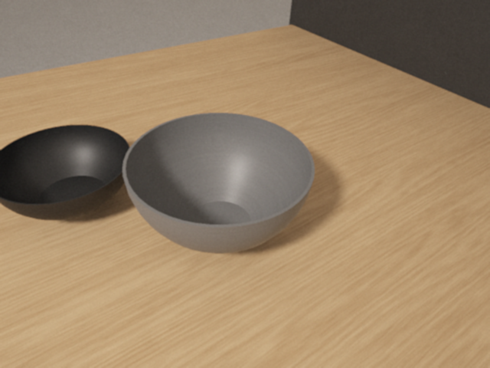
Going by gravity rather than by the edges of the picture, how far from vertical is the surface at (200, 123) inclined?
7 deg.
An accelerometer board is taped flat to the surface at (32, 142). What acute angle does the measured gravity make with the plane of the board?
12 deg.
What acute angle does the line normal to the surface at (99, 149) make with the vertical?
55 deg.
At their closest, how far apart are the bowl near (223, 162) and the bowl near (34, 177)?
1.9 cm.
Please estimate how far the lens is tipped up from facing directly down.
50 deg.
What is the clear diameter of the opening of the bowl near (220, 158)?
19.0 cm.
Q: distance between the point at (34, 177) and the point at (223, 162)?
24.1 cm.
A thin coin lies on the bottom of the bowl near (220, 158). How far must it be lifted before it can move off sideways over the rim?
9.4 cm.
